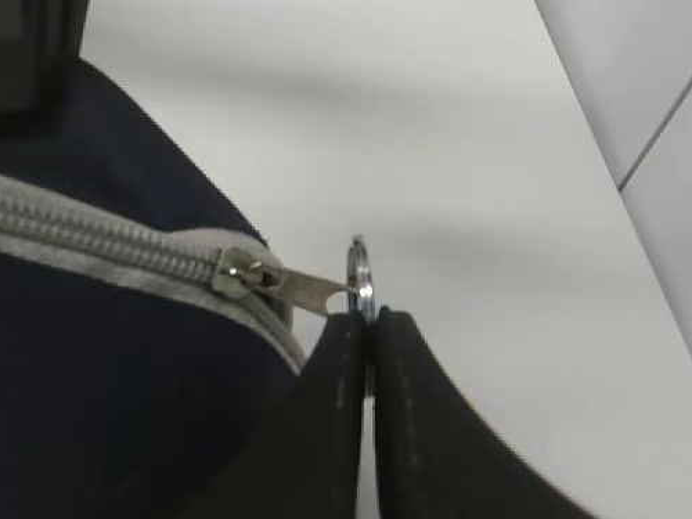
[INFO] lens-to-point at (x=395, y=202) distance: 42 cm
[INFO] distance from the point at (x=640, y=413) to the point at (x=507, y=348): 7 cm
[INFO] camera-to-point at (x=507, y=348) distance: 37 cm
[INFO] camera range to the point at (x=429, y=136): 47 cm
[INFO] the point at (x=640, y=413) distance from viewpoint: 35 cm
